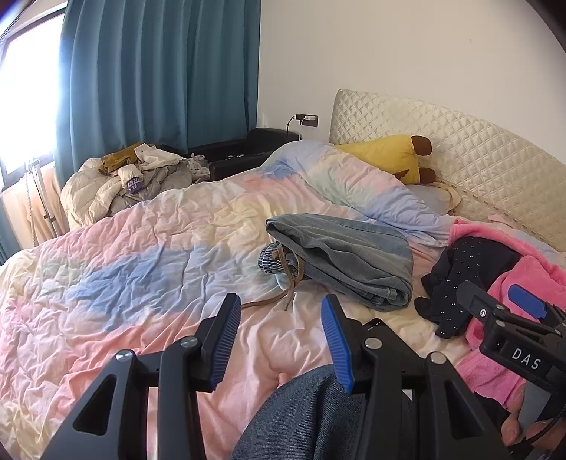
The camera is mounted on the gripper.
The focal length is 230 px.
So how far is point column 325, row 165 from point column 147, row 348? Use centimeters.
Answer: Looks like 83.4 centimeters.
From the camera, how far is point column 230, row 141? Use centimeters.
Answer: 188.1 centimeters or so.
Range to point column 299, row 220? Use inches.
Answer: 19.7 inches from the camera.
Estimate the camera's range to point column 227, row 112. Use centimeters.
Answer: It's about 172.9 centimeters away.
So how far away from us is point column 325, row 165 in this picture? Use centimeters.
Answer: It's 86.7 centimeters away.
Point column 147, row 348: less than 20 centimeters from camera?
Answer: No.
